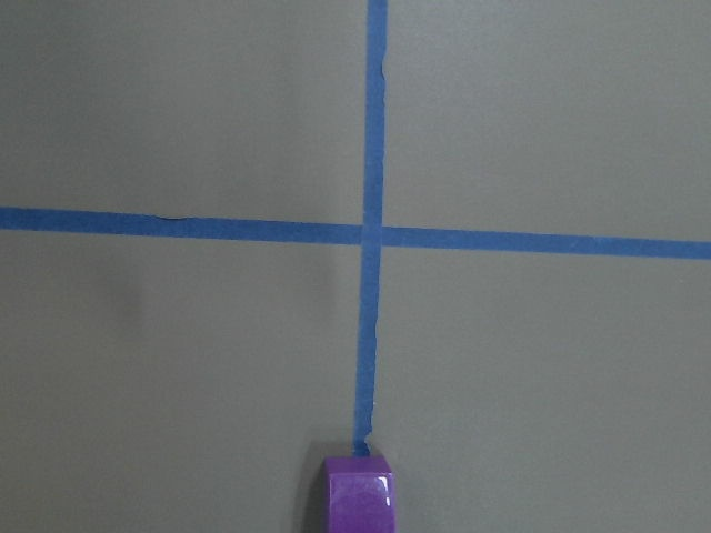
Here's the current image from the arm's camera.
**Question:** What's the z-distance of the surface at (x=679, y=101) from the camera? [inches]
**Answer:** Depth: 11.1 inches.

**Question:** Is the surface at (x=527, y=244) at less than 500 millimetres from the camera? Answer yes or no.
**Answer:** Yes

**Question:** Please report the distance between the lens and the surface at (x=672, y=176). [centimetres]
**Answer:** Maybe 28.3 centimetres.

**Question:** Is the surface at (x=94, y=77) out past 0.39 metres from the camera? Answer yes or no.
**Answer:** No

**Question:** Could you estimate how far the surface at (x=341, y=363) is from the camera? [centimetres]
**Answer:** I'd estimate 26.0 centimetres.

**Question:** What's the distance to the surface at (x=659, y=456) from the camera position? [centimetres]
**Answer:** The surface at (x=659, y=456) sits about 28.9 centimetres away.

